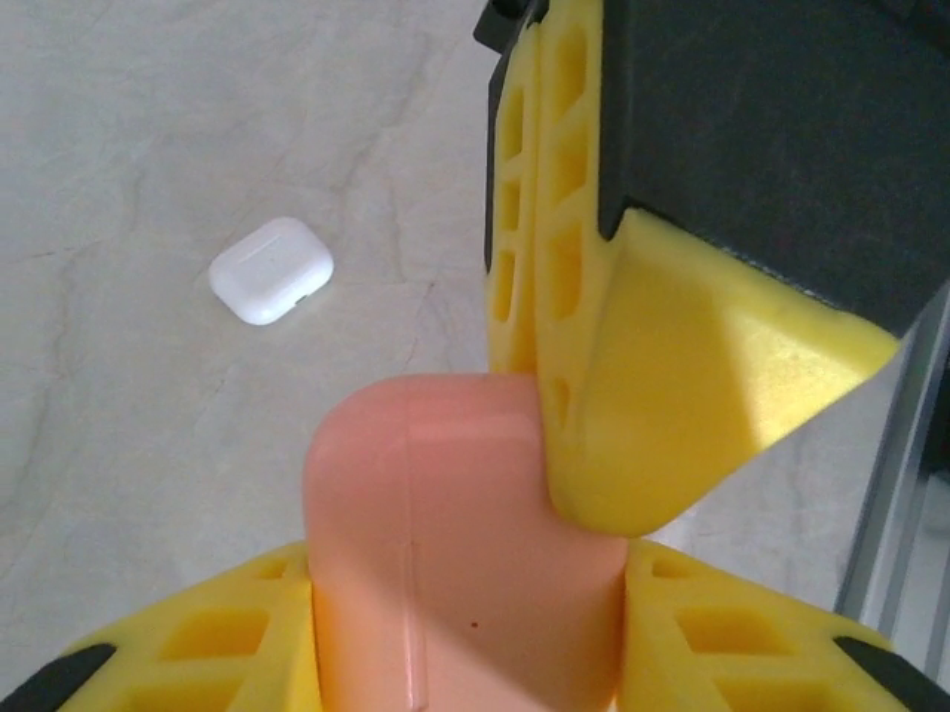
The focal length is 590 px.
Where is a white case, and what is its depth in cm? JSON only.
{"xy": [270, 267], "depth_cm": 29.5}
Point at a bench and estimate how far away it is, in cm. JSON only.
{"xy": [120, 447], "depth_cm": 26.9}
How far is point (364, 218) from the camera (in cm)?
34.2
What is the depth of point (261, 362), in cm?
29.8
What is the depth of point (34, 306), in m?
0.28
